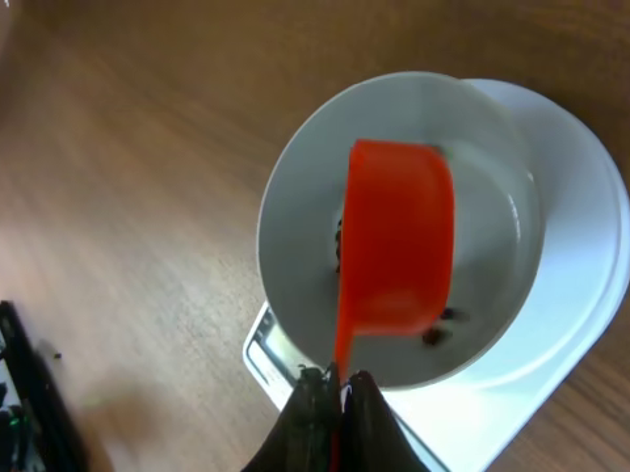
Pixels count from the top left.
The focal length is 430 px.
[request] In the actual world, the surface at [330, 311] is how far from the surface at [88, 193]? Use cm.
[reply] 39.3
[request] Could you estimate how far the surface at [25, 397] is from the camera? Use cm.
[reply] 45.6
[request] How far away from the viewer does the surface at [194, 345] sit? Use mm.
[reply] 343
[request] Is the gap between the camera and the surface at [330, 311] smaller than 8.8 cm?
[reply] no
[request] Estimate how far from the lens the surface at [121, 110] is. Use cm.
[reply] 46.9
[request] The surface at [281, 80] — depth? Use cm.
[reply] 32.7
